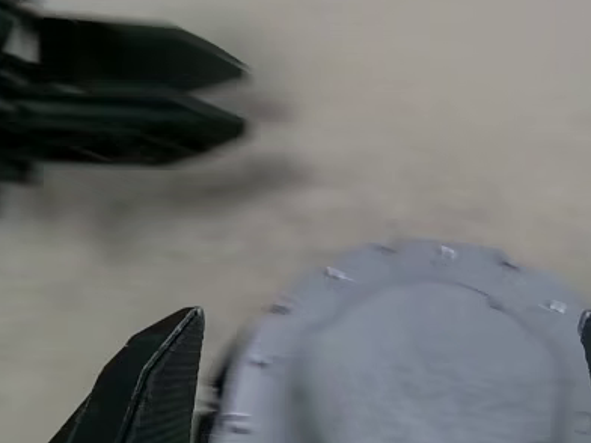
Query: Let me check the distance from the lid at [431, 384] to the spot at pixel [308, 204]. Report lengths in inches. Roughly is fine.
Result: ~4 in
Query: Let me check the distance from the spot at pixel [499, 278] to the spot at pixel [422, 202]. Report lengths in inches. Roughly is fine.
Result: ~3 in
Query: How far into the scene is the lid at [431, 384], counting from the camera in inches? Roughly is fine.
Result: ~4 in
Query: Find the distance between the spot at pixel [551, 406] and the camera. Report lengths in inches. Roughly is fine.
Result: ~4 in
